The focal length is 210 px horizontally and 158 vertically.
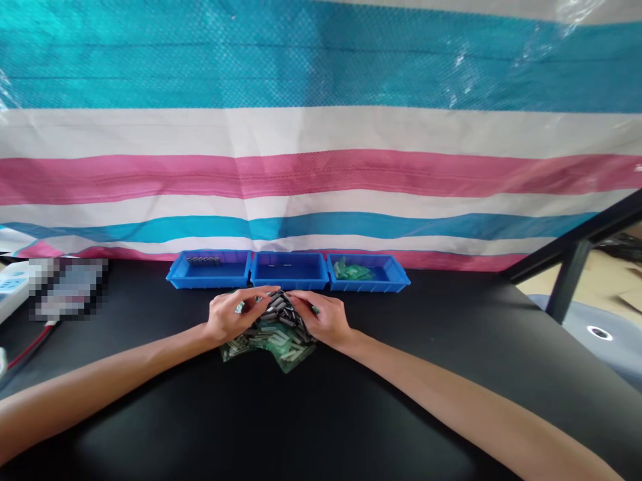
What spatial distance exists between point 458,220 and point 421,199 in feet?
0.384

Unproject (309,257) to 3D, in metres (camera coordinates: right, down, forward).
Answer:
(-0.028, 0.050, 0.458)

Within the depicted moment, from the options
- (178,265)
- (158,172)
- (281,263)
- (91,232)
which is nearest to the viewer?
(158,172)

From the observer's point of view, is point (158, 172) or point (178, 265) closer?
point (158, 172)

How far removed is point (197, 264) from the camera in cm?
41.2

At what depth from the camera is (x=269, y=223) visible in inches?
13.76

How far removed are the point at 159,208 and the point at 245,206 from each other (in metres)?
0.130

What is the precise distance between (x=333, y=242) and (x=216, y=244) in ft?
0.832

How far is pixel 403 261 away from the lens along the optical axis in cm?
53.9

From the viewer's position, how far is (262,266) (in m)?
0.461

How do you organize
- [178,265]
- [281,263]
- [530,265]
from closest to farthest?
[178,265] < [281,263] < [530,265]

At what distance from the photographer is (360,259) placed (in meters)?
0.493

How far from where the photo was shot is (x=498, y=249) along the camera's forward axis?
514mm

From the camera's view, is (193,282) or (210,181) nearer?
(210,181)

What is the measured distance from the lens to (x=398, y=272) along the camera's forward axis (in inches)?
17.87

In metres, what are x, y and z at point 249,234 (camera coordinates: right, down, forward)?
(-0.131, -0.016, 0.364)

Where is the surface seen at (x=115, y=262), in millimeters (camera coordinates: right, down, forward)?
(-476, 67, 412)

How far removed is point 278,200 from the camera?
0.306m

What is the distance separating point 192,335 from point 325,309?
0.200 meters

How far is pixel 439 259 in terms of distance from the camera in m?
0.530

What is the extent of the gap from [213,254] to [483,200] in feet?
1.638

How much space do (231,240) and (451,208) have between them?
1.351 ft

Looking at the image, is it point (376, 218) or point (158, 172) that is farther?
point (376, 218)
